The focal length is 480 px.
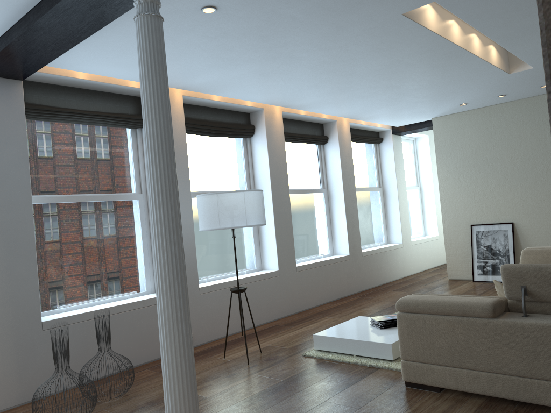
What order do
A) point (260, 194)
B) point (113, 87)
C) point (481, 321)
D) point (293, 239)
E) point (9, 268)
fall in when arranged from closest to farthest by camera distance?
point (481, 321) → point (9, 268) → point (260, 194) → point (113, 87) → point (293, 239)

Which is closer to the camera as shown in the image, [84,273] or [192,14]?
[192,14]

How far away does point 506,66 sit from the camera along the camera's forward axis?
19.9 ft

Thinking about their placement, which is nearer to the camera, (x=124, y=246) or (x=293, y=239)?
(x=124, y=246)

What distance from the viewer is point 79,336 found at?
4.58 m

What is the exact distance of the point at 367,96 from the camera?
21.9 ft

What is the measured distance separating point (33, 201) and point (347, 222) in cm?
505

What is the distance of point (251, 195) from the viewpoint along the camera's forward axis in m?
4.73

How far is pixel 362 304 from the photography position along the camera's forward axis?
283 inches

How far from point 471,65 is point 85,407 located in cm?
537

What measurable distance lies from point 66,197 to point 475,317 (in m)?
4.00

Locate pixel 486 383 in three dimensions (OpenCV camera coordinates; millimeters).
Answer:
(1473, 1236, 3337)

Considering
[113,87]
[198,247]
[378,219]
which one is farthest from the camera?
[378,219]

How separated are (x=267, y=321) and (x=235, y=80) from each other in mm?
3238

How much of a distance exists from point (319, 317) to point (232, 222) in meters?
2.62

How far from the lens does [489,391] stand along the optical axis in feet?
10.9

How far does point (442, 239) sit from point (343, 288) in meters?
4.25

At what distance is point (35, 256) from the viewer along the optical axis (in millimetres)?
4344

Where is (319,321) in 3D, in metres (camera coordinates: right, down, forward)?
(0.59, 1.53, 6.31)

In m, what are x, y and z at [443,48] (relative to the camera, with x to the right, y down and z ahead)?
(1.72, -1.62, 4.89)

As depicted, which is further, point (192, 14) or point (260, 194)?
point (260, 194)

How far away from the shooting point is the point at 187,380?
102 inches

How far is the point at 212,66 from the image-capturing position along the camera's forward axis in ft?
15.8
